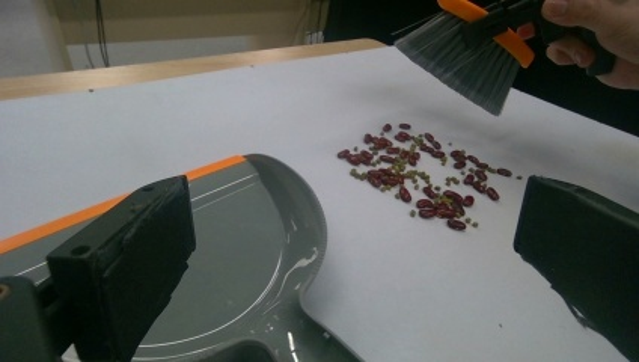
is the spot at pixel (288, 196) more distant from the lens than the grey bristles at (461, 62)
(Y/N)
N
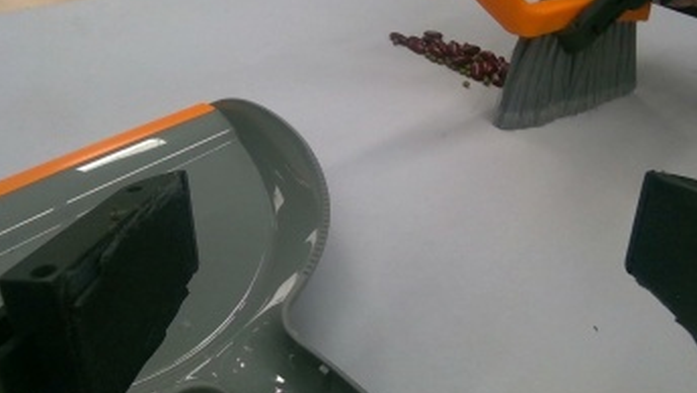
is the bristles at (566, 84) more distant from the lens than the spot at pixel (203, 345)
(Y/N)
Y
